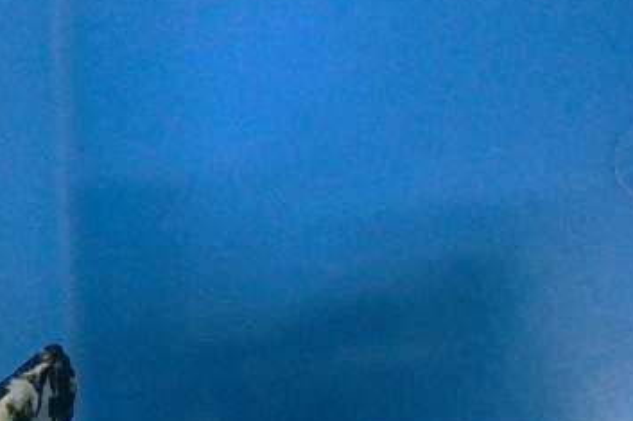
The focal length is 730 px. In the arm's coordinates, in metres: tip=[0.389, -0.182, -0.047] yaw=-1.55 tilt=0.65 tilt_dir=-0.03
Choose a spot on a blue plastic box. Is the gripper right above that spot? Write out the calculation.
Blue plastic box: pixel (357, 99)
Where the gripper would land: (358, 349)
Error right in the picture ~ 0.002 m
Error up in the picture ~ 0.048 m
Picture right, in the arm's axes = (cos(yaw), sin(yaw)) = (cos(-1.55), sin(-1.55)) = (0.021, -1.000)
Picture up, in the arm's axes = (-sin(yaw), cos(yaw)) = (1.000, 0.021)
Move = error right * picture right + error up * picture up = 0.002 * (0.021, -1.000) + 0.048 * (1.000, 0.021) = (0.048, -0.001) m
Goal = tip + move = (0.389, -0.182) + (0.048, -0.001) = (0.437, -0.183) m
Distance to move = sqrt(0.048**2 + (-0.001)**2) = 0.048 m
Lined up (within 0.02 m)? 0.048 >= 0.02, so no
